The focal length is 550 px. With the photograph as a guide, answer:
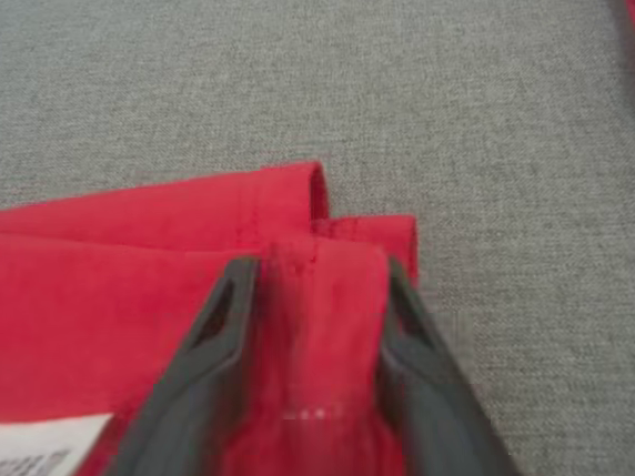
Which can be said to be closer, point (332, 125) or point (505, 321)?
point (505, 321)

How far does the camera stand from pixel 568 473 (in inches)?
4.07

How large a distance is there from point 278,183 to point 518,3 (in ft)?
0.388

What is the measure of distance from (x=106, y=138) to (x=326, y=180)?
0.255 ft

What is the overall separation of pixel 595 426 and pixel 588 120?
87mm

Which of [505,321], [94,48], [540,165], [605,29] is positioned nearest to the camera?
[505,321]

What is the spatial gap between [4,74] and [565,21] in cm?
20.7

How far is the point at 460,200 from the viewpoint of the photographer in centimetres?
14.3

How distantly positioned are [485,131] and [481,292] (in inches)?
2.07

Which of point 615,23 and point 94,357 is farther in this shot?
point 615,23

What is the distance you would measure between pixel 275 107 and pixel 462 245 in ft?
0.256

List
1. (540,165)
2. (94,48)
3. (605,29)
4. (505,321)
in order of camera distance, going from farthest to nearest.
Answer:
(94,48) → (605,29) → (540,165) → (505,321)

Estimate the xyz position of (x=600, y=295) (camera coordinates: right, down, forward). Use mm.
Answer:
(65, 13, 122)

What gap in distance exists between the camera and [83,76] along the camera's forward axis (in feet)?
0.673

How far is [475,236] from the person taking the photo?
0.136 m

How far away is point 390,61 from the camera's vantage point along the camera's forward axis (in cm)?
18.1

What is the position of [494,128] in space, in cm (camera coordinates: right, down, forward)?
(5.1, -3.1, 15.6)

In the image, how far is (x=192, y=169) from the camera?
16.6 cm

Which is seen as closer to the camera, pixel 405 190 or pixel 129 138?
pixel 405 190

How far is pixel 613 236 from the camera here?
130 mm

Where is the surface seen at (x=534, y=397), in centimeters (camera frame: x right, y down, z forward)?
(4.6, 3.4, 11.2)

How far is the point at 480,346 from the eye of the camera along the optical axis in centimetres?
12.0

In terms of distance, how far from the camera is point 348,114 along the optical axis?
169 mm
